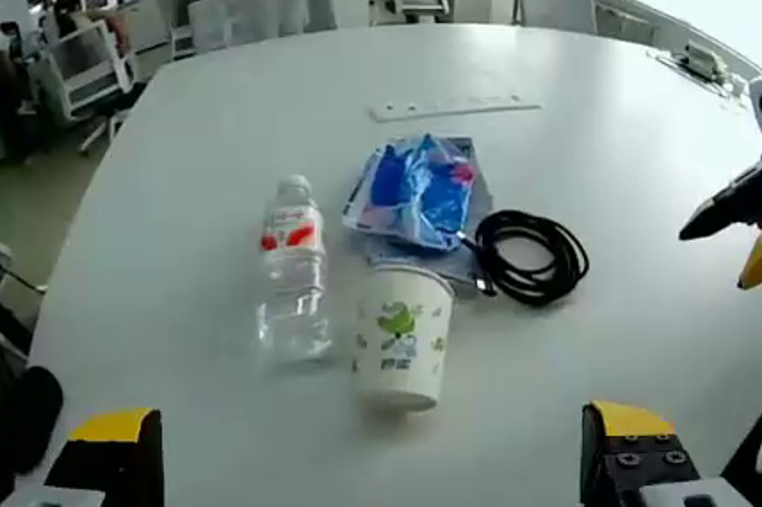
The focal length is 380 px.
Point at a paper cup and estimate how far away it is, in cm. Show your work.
Position in the image: (406, 299)
Edge pixels: (356, 331), (446, 342)
Apparent size = √((446 − 356)² + (342 − 331)²) = 91 px
Real size ≈ 5.7 cm
Depth = focal length × real size ÷ apparent size = 380 × 5.7 ÷ 91 = 23.8 cm
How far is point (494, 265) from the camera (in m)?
0.301
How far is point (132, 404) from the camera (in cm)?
23.2
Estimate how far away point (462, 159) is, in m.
0.392
